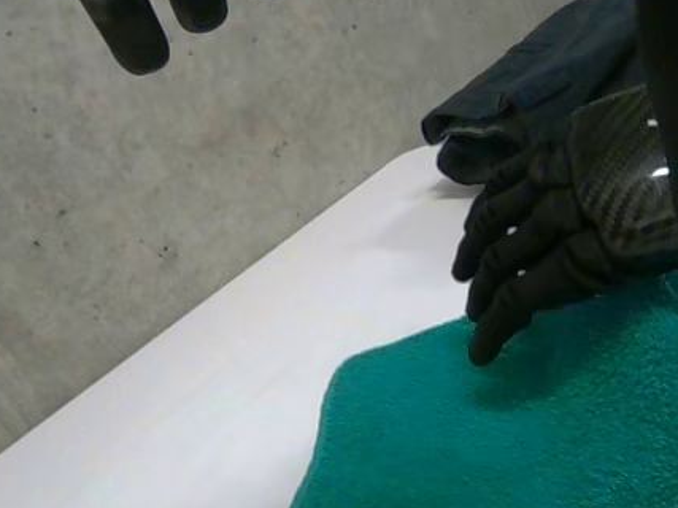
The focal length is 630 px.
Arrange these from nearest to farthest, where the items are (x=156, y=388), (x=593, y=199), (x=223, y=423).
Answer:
(x=593, y=199) → (x=223, y=423) → (x=156, y=388)

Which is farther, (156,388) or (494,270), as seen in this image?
(156,388)

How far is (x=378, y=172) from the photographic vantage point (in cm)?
95.4

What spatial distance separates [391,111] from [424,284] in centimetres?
51.2

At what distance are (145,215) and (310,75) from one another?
316 millimetres

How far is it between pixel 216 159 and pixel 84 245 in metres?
0.19

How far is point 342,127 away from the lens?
0.91m

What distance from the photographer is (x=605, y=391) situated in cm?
24.5

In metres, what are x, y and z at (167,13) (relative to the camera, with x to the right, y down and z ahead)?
(-0.199, -0.280, 0.723)

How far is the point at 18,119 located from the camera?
2.052 ft

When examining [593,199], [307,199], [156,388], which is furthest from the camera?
[307,199]

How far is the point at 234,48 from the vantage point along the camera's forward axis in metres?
0.79

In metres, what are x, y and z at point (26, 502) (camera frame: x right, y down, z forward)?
(-0.239, 0.190, 0.509)

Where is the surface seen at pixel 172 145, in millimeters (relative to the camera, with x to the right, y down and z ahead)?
(-193, -127, 734)

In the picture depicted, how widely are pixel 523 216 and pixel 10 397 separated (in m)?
0.55

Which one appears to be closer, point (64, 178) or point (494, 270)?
point (494, 270)

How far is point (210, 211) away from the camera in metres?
0.77

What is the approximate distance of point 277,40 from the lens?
0.83m

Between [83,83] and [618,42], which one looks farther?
[83,83]

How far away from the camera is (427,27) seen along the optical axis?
104.8 centimetres

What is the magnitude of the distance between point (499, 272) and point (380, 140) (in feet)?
2.35

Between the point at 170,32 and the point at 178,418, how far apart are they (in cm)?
44.8

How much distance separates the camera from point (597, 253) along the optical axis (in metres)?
0.23
